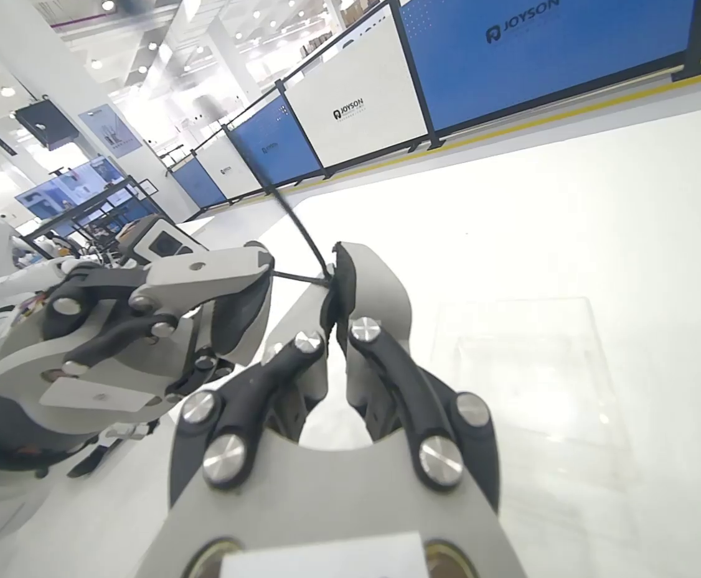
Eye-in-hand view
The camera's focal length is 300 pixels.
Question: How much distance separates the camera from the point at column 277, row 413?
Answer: The estimated depth of the point at column 277, row 413 from the camera is 0.08 meters.

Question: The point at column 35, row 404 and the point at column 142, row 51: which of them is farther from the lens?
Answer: Of the point at column 35, row 404 and the point at column 142, row 51, the more remote from the camera is the point at column 142, row 51.

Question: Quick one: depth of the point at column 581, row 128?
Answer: Measured from the camera, the point at column 581, row 128 is 1.48 meters away.

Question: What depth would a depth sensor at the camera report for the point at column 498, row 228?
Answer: The camera sees the point at column 498, row 228 at a depth of 0.34 meters.

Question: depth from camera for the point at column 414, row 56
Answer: In camera coordinates, the point at column 414, row 56 has a depth of 1.88 meters.

